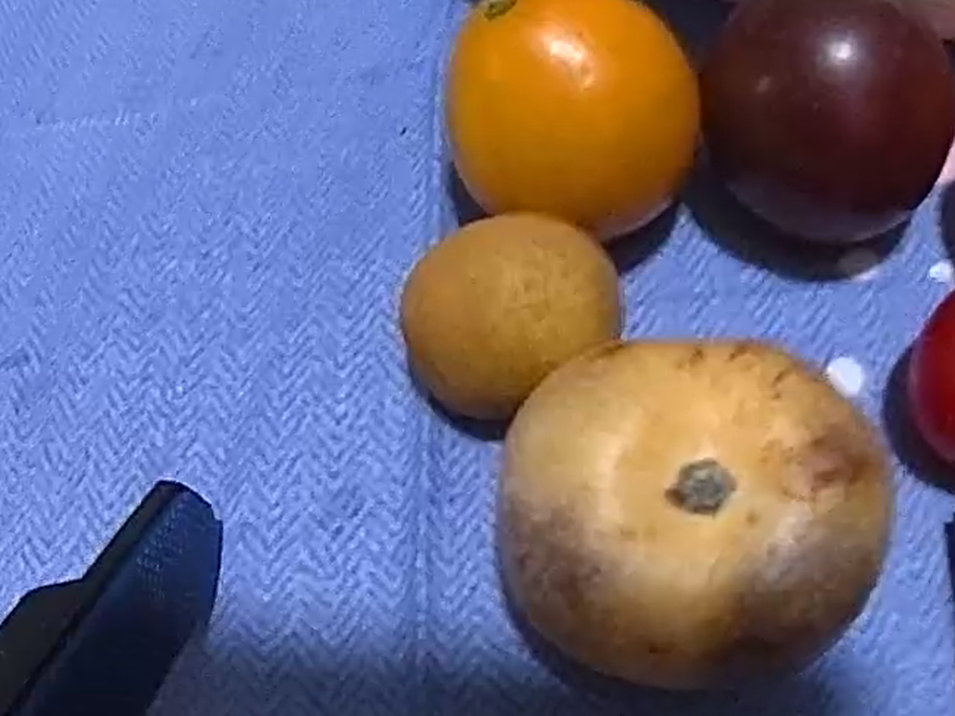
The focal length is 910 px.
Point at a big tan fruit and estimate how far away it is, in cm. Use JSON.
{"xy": [697, 515], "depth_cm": 9.0}
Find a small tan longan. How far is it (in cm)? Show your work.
Location: (509, 312)
Opposite edges: (414, 375), (596, 241)
Size in pixels = sqrt((596 - 414)^2 + (375 - 241)^2) = 226 px
Actual size: about 2.9 cm
Distance from the camera = focal length * actual size / size in pixels = 910 * 2.9 / 226 = 11.7 cm
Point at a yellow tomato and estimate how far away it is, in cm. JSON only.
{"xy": [572, 103], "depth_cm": 11.9}
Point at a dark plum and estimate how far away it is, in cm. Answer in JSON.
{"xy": [829, 111], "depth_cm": 11.9}
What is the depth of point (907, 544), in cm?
11.4
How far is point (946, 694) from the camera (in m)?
0.101
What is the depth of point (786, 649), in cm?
8.7
